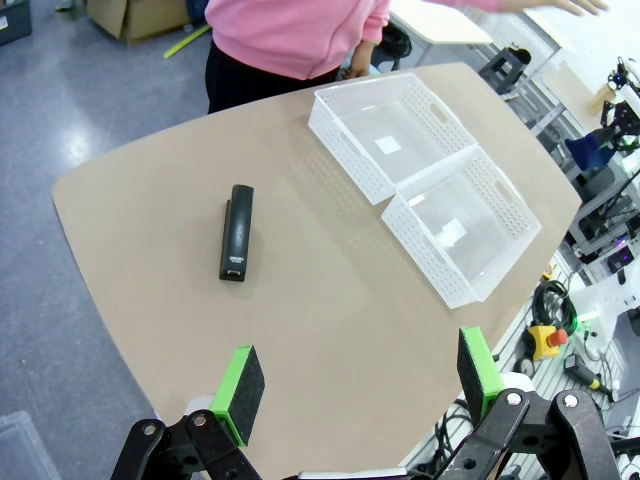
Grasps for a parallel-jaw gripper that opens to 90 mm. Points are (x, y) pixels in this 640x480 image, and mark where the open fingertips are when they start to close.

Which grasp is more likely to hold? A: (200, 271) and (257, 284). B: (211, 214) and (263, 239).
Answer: B

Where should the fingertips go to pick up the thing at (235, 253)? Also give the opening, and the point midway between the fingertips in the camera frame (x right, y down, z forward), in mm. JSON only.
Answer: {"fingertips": [[215, 232], [255, 237]], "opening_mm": 52, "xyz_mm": [-109, -13, 456]}

